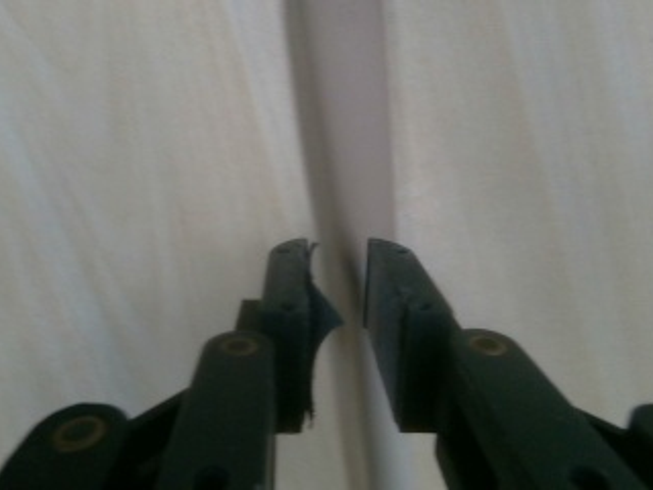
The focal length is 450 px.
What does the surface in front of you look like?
Pale, light wood-grain panels

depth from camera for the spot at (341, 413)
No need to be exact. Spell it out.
One hundred forty-one millimetres.

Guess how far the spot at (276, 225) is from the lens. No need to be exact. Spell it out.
One hundred thirty-five millimetres.

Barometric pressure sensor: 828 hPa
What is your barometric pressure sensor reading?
828 hPa

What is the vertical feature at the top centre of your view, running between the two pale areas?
A greyish gap or strip

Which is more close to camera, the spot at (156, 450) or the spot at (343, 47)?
The spot at (156, 450).

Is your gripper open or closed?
Slightly open

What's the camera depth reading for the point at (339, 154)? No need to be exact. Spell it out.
One hundred thirty-six millimetres.

